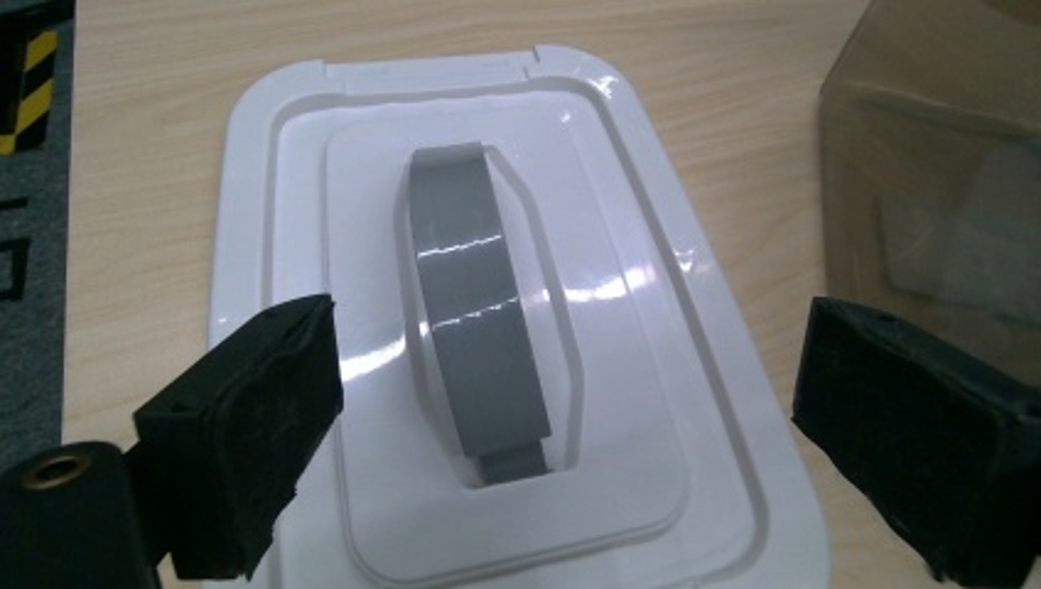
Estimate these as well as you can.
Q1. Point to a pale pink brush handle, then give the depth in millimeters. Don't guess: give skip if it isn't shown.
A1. skip

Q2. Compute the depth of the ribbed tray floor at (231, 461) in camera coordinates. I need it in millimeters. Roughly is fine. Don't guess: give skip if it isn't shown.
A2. skip

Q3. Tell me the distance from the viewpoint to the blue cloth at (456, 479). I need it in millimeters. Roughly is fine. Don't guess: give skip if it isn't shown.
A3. skip

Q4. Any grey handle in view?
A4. Yes

